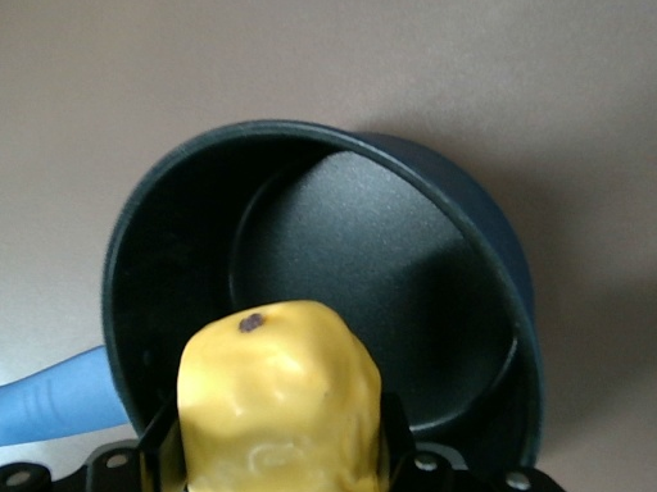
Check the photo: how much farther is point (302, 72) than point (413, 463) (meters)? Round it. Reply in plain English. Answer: Compared with point (413, 463), point (302, 72) is farther from the lens by 0.13 m.
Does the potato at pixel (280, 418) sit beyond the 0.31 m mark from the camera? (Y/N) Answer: N
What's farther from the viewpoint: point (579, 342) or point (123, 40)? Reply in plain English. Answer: Between point (579, 342) and point (123, 40), the one lying at greater depth is point (123, 40).
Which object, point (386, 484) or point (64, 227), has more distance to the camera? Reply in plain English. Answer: Between point (386, 484) and point (64, 227), the more distant from the lens is point (64, 227).
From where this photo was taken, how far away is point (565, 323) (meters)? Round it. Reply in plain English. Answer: The depth of point (565, 323) is 0.21 m.
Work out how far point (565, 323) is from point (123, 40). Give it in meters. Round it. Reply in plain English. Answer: In the real scene, point (565, 323) and point (123, 40) are separated by 0.28 m, point to point.
